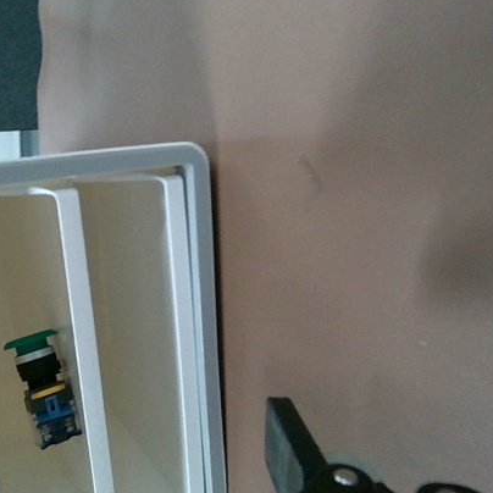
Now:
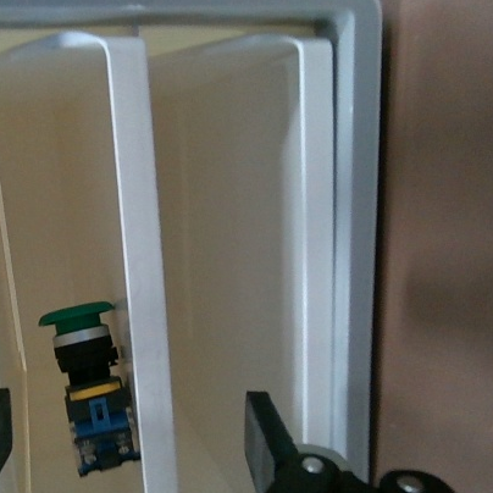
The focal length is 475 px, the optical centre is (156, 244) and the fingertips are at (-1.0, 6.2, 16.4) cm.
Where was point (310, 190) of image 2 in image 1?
[175, 259]
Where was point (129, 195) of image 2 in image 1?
[72, 276]
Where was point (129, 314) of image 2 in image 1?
[75, 342]
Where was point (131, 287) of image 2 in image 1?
[75, 326]
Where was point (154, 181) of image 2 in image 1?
[86, 267]
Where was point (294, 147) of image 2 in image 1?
[165, 234]
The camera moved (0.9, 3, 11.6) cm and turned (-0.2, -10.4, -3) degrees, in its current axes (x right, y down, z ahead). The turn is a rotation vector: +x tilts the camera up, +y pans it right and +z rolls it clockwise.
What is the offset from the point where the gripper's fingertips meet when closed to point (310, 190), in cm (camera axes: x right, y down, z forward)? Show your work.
Same point in image 1: (175, 259)
Lens distortion: small
Corrected for the turn = (175, 259) rotated by (0.2, 10.4, 3) degrees = (262, 261)
Disparity in y = 261 - 190 = 71 px
Pixels from centre = 261 - 244 = 17 px
Depth = (focal length × move down - pixels from centre × move ahead) / disparity = (475 × 3 - 17 × 11.6) / 71 = (1425 - 197.2) / 71 = 1227.8 / 71 = 17.3 cm
Right of the camera = (x - centre x) × depth / focal length = (310 - 156) × 17.3 / 475 = 5.6 cm
Down from the camera = (y - centre y) × depth / focal length = (190 - 244) × 17.3 / 475 = -2.0 cm
Offset = (right, down, depth) - fingertips = (5.6, -2.0, 17.3) - (-1.0, 6.2, 16.4) = (6.6, -8.2, 0.9) cm
Would the fingertips close on that exact spot? no
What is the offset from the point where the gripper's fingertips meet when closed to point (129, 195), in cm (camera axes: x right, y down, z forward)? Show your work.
Same point in image 1: (72, 276)
Lens distortion: small
Corrected for the turn = (72, 276) rotated by (0.2, 10.4, 3) degrees = (158, 272)
Disparity in y = 272 - 195 = 77 px
Pixels from centre = 272 - 244 = 28 px
Depth = (focal length × move down - pixels from centre × move ahead) / disparity = (475 × 3 - 28 × 11.6) / 77 = (1425 - 324.8) / 77 = 1100.2 / 77 = 14.3 cm
Right of the camera = (x - centre x) × depth / focal length = (129 - 156) × 14.3 / 475 = -0.8 cm
Down from the camera = (y - centre y) × depth / focal length = (195 - 244) × 14.3 / 475 = -1.5 cm
Offset = (right, down, depth) - fingertips = (-0.8, -1.5, 14.3) - (-1.0, 6.2, 16.4) = (0.2, -7.7, -2.1) cm
Would the fingertips close on that exact spot? no
